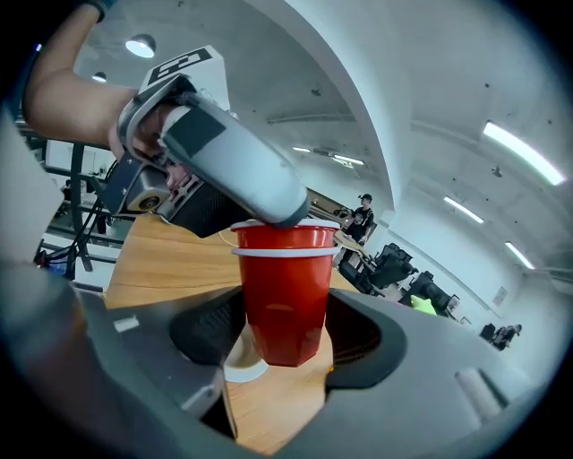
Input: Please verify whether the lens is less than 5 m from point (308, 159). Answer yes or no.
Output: No
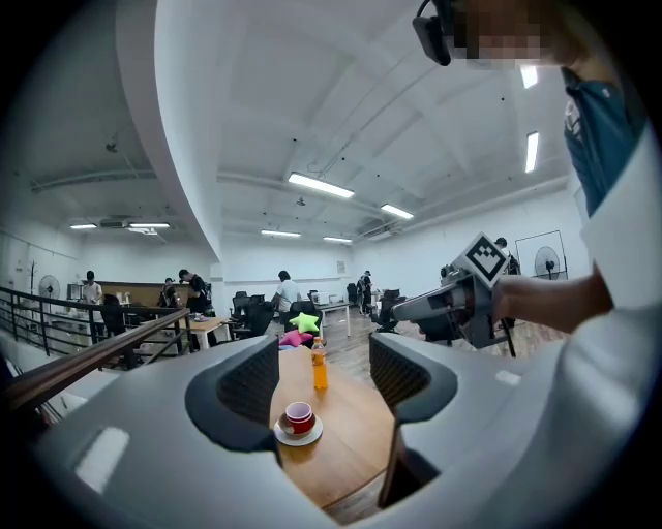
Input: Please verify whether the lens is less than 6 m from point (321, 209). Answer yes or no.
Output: Yes
